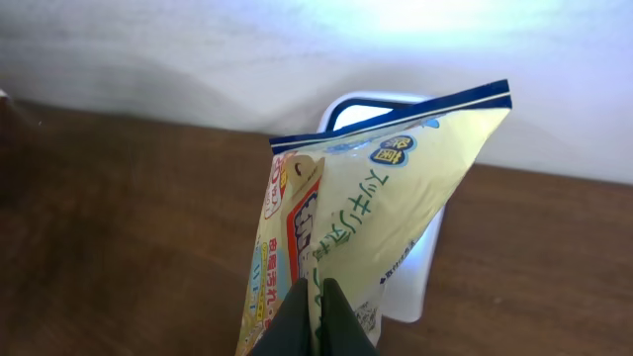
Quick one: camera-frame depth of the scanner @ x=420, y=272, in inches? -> 7.1 in
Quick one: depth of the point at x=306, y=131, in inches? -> 13.1 in
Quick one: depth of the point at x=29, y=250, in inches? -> 13.5 in
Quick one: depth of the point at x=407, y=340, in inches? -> 7.8 in
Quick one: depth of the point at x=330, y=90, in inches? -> 10.8 in
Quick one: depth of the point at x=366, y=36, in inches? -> 8.7 in
